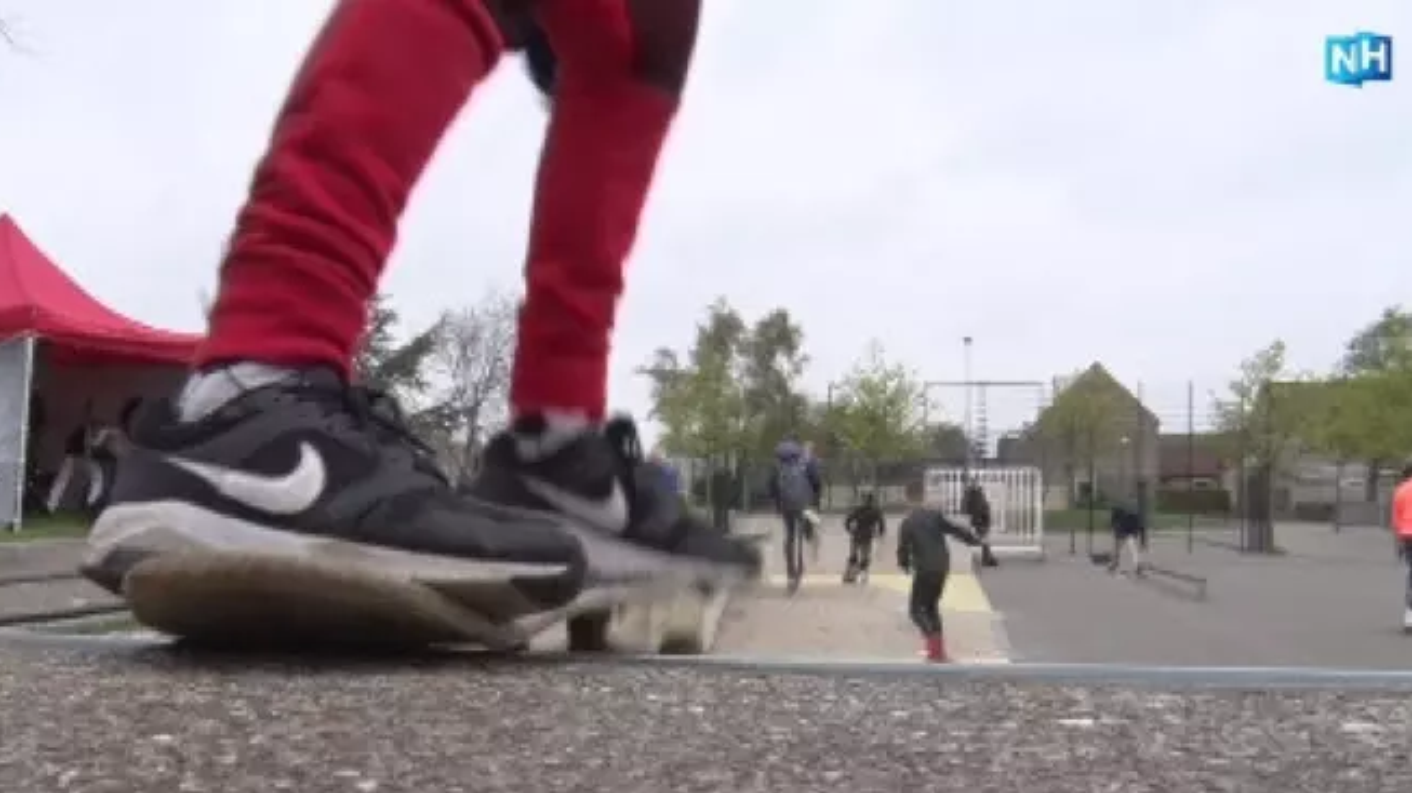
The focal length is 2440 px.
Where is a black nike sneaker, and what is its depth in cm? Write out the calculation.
Pixel: (314, 521)
Endpoints: (115, 487), (582, 573)
Apparent size = √((582 - 115)² + (573 - 487)²) = 475 px
Real size ≈ 24.1 cm
Depth = focal length × real size / apparent size = 2440 × 24.1 / 475 = 123.8 cm
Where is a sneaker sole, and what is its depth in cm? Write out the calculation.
Pixel: (308, 582)
Endpoints: (87, 560), (576, 599)
Apparent size = √((576 - 87)² + (599 - 560)²) = 491 px
Real size ≈ 24.9 cm
Depth = focal length × real size / apparent size = 2440 × 24.9 / 491 = 123.7 cm
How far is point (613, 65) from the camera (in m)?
1.281
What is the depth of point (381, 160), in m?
1.223
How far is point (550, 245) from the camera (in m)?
1.289
